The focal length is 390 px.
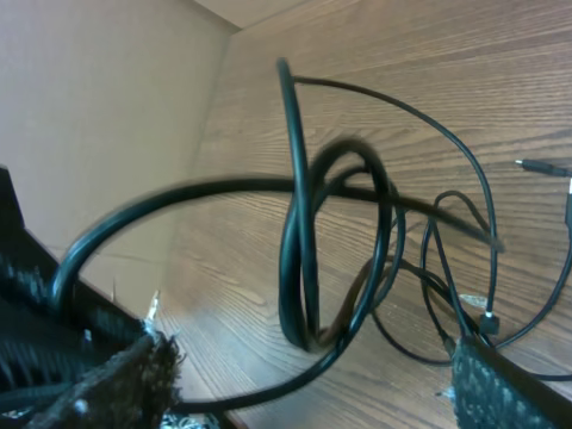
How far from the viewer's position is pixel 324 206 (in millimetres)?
554

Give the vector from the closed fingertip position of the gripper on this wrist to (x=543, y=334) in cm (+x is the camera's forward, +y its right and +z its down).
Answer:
(20.1, 20.2, 6.3)

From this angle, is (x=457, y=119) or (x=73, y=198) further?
(x=73, y=198)

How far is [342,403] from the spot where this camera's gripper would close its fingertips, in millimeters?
410

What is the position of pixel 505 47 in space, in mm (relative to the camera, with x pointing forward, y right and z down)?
(374, 225, -172)

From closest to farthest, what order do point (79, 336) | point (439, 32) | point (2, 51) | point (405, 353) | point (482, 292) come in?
point (79, 336), point (482, 292), point (405, 353), point (439, 32), point (2, 51)

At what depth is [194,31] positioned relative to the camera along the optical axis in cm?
95.4

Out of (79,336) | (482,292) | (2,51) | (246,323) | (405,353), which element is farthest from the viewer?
(2,51)

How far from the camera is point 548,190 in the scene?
31.5 centimetres

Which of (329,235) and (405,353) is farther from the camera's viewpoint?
(329,235)

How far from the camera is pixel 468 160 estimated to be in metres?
0.382

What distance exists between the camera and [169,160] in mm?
975

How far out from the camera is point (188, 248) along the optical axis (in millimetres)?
916

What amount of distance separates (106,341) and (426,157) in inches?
15.58

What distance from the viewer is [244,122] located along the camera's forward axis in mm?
827

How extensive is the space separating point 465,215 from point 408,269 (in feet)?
0.283

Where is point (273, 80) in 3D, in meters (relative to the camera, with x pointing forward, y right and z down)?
(0.762, -0.023, -0.263)

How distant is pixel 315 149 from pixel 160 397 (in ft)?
1.776

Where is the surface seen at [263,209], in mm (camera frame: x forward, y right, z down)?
(689, -37, -10)

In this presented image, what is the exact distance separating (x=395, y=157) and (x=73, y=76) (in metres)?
0.727

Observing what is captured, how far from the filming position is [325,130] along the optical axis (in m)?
0.590

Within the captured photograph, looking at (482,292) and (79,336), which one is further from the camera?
(482,292)

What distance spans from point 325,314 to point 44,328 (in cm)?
43.4

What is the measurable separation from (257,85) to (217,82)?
230mm

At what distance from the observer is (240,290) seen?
0.694m

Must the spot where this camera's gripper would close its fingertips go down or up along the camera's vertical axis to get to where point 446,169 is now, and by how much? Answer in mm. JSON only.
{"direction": "up", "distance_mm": 82}

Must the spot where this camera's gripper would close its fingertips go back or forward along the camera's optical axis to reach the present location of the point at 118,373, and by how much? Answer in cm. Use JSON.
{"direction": "back", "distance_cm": 2.0}
